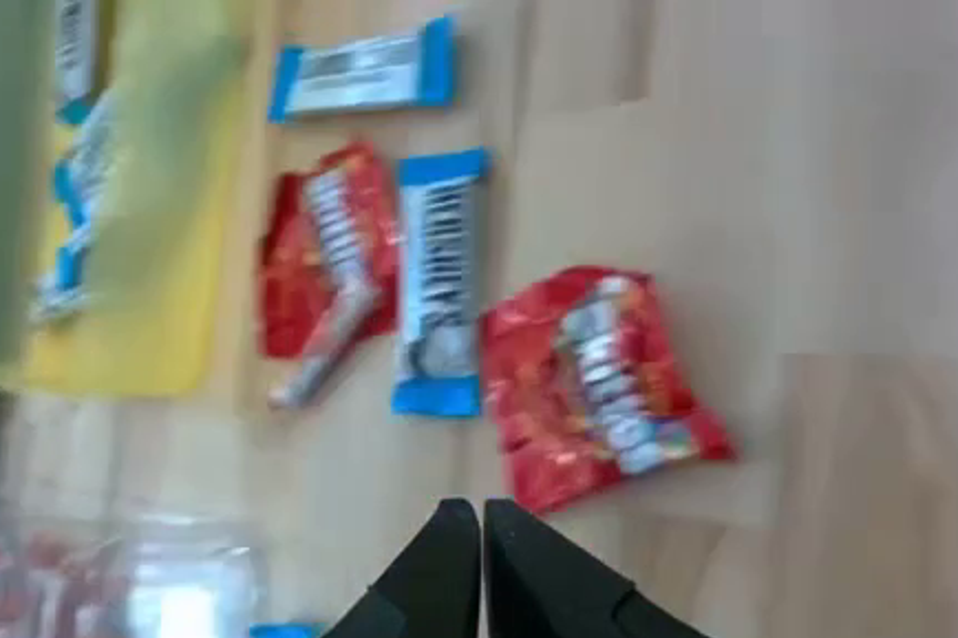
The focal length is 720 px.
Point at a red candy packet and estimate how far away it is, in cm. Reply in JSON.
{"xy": [601, 418], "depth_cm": 21.0}
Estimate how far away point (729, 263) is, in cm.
20.4
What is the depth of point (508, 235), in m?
0.247
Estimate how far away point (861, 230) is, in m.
0.186
